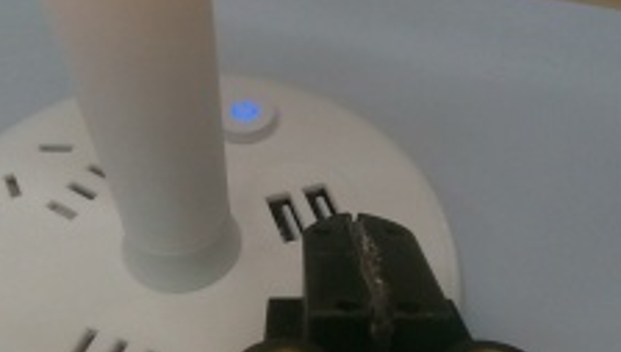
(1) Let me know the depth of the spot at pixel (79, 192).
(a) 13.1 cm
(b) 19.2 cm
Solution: (a) 13.1 cm
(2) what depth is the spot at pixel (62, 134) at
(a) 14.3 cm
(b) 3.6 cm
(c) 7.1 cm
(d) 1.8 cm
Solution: (a) 14.3 cm
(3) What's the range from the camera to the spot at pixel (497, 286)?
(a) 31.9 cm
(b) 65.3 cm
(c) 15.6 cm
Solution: (c) 15.6 cm
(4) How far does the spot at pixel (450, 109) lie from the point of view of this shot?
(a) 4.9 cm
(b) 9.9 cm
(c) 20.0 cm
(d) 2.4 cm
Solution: (c) 20.0 cm
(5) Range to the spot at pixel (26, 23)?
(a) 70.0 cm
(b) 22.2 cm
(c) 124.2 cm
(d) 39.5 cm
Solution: (b) 22.2 cm
